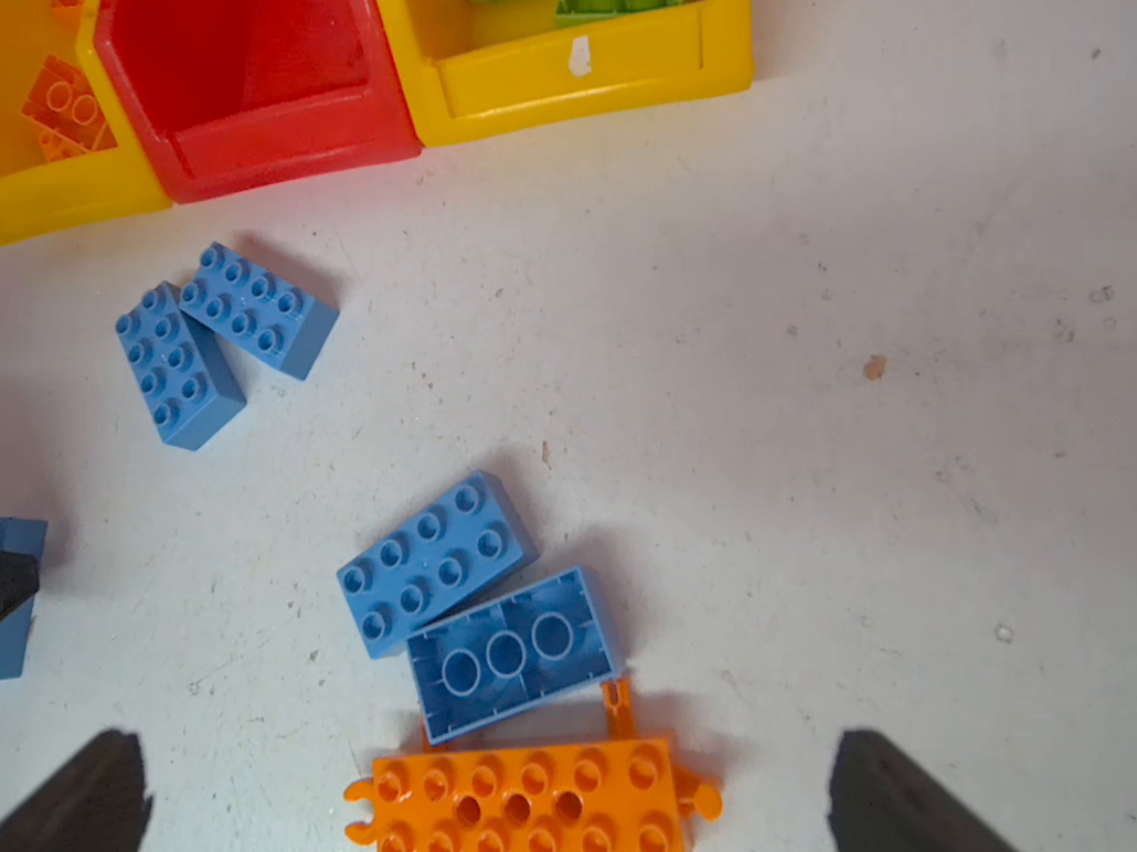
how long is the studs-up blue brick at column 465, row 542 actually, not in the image 0.067 metres, roughly.
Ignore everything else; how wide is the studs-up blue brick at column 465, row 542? Around 0.031 metres, I'd say.
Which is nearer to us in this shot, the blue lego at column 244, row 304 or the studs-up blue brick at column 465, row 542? The studs-up blue brick.
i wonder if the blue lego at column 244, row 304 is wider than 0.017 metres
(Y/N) Y.
